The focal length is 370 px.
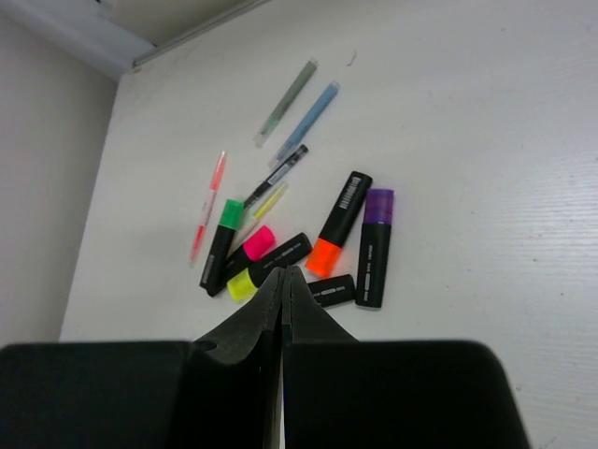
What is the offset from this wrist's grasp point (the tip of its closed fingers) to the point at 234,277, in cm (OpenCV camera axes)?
(-6.8, 3.6, 25.6)

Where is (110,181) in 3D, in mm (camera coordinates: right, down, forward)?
(-331, -79, 639)

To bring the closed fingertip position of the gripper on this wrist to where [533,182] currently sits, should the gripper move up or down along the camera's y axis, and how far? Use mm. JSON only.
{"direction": "up", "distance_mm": 53}

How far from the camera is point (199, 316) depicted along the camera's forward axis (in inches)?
17.28

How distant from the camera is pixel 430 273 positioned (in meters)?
0.304

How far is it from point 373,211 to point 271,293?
0.760 ft

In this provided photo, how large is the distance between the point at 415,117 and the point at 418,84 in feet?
0.113

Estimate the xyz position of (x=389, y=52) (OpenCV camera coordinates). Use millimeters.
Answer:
(92, -181, 381)

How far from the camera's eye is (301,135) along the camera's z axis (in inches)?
16.26

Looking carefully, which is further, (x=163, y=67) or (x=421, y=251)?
(x=163, y=67)

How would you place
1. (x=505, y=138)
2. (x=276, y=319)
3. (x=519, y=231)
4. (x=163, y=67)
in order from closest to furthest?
(x=276, y=319) → (x=519, y=231) → (x=505, y=138) → (x=163, y=67)

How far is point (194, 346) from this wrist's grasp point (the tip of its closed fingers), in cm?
11.4

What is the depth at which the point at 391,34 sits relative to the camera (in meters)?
0.385

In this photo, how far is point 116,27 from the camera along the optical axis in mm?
821

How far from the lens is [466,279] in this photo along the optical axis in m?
0.288

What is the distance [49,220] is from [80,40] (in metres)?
0.384

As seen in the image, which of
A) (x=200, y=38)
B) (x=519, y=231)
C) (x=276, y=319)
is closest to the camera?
(x=276, y=319)

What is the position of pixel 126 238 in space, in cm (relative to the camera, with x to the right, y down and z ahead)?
(-26.9, 1.7, 56.7)

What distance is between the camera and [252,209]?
1.418 feet

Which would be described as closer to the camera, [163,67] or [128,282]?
[128,282]

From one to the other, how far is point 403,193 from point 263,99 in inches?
9.22

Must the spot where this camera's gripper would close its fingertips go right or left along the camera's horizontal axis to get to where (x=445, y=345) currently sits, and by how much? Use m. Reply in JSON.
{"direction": "right", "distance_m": 0.018}

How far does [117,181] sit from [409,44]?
19.88 inches

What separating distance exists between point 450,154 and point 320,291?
6.56 inches

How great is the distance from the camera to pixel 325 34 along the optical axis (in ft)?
1.435

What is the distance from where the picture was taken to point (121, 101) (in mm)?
690

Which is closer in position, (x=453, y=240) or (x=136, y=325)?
(x=453, y=240)
